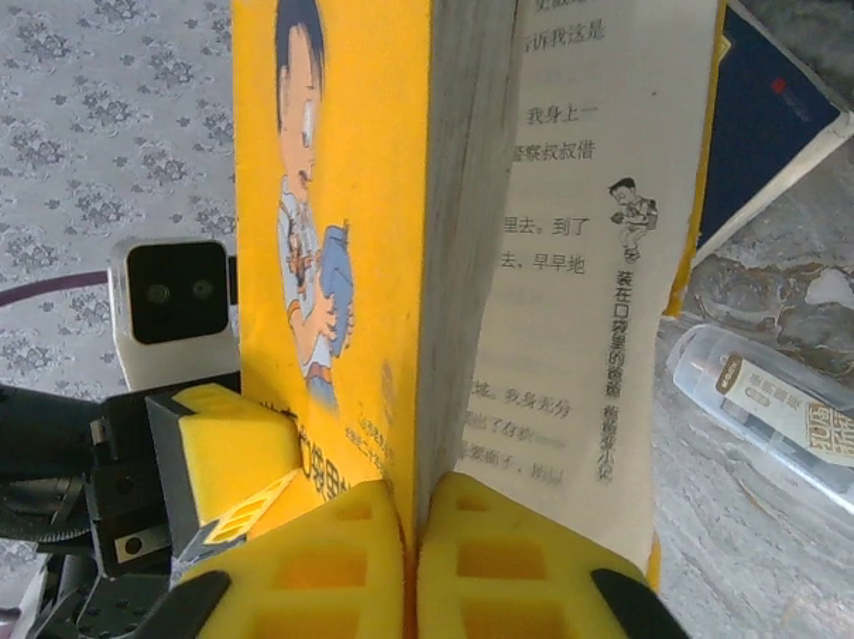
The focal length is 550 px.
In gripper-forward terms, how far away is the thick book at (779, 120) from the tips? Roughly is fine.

Approx. 21 cm

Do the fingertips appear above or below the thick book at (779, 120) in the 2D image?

Below

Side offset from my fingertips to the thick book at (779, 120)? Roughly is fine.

Right: 18 cm

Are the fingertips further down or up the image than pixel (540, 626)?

Up

